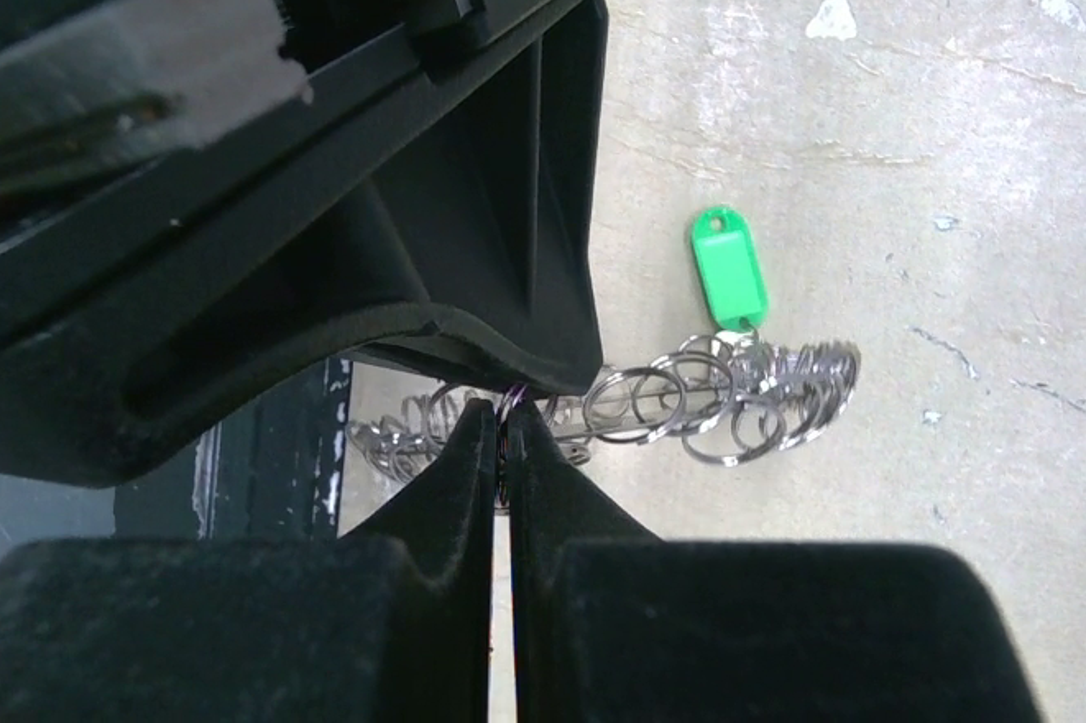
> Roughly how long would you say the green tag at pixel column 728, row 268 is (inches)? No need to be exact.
2 inches or so.
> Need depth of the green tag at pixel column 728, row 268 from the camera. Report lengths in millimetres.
Depth: 271 millimetres.
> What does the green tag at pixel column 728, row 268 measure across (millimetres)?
Around 23 millimetres, I'd say.
